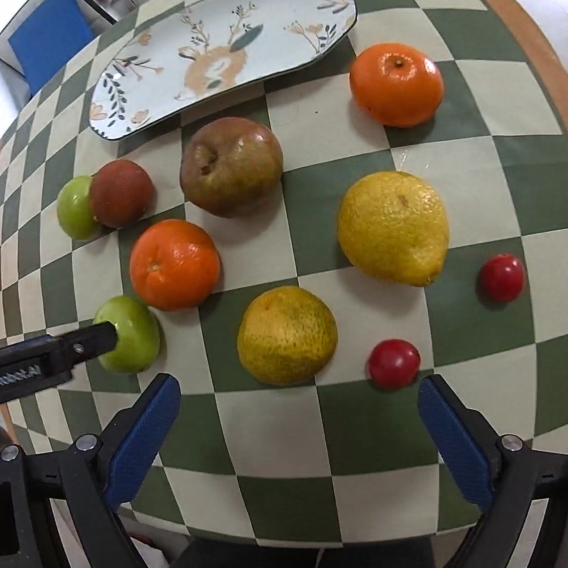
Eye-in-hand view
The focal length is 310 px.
Input: Is the yellow-green orange located at <287, 338> narrow enough for gripper fingers that max out at 4 cm?
Output: no
Input: Considering only the image's vertical axis, to reach the yellow-green orange located at <287, 338>, which way does the brownish apple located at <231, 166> need to move?
Output: down
Input: Starting from the patterned oval plate located at <273, 25>, which way in the image do you go to reach the brownish apple: up or down?
Output: down
